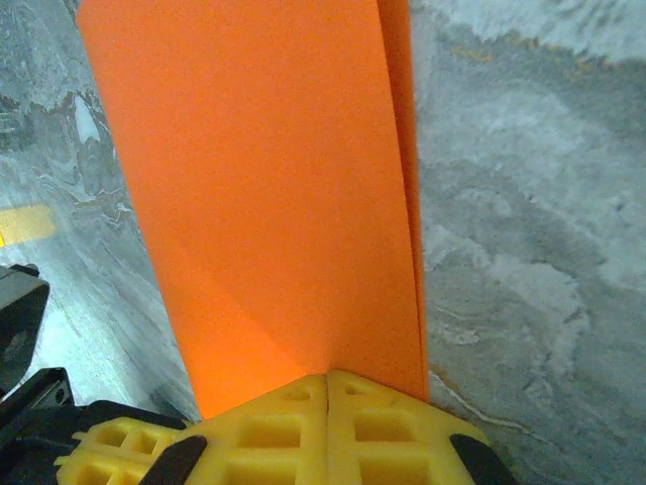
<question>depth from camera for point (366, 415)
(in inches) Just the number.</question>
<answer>2.8</answer>
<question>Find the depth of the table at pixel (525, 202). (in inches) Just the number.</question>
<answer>2.2</answer>
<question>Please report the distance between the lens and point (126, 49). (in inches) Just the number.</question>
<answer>4.4</answer>
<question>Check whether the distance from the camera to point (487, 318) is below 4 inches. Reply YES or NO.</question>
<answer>YES</answer>
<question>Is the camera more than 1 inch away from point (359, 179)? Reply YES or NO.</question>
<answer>YES</answer>
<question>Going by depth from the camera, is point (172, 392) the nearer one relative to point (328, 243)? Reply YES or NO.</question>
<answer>NO</answer>
